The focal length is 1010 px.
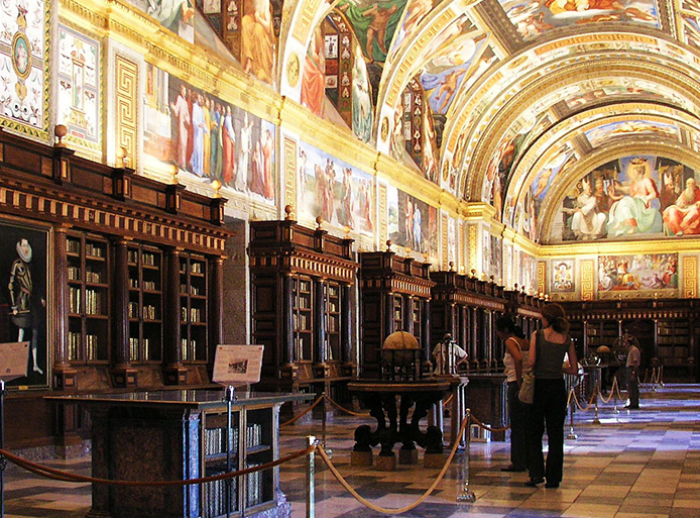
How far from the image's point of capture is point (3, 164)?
38.1 feet

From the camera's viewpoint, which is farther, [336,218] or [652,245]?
[652,245]

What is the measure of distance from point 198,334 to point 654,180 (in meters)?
37.3

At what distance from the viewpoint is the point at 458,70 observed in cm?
3135

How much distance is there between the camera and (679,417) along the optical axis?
74.9 feet

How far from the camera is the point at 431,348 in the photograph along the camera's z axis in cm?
3131

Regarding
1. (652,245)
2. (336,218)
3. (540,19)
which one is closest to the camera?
(336,218)

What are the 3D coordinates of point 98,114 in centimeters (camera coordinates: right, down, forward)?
(-371, -212, 1472)

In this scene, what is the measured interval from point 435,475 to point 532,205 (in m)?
38.4

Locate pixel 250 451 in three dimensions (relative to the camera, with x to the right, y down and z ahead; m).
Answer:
(-0.78, 1.52, 7.99)

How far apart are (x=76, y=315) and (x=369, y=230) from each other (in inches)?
559

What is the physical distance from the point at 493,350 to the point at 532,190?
1286 cm

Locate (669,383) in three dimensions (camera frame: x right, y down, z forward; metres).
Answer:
(14.26, 5.54, 46.24)

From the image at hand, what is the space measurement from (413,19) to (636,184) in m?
27.2

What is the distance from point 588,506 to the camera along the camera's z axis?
30.9 ft

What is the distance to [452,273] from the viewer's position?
31.8 metres

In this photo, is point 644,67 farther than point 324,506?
Yes

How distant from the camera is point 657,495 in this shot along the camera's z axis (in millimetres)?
10254

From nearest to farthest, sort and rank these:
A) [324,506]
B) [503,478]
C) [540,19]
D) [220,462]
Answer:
[220,462]
[324,506]
[503,478]
[540,19]

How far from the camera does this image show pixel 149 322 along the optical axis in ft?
50.3

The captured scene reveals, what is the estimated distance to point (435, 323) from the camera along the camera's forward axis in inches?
1259

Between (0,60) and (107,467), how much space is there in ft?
21.9
